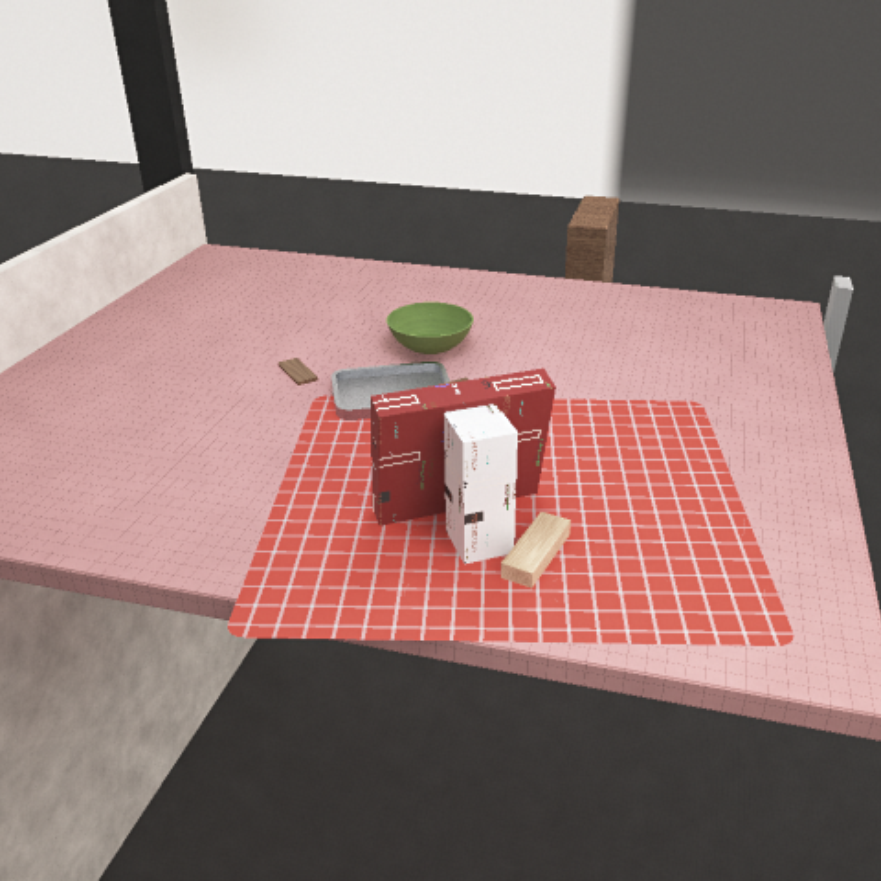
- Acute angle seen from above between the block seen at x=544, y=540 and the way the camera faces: 30°
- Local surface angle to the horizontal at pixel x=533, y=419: 78°
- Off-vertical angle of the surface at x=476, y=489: 0°
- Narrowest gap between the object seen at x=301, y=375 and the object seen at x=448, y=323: 0.125 metres
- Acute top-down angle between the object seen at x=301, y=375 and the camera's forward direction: 30°
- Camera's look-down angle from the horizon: 31°
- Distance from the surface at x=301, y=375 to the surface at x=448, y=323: 0.240 metres
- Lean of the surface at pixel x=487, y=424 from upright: 90°
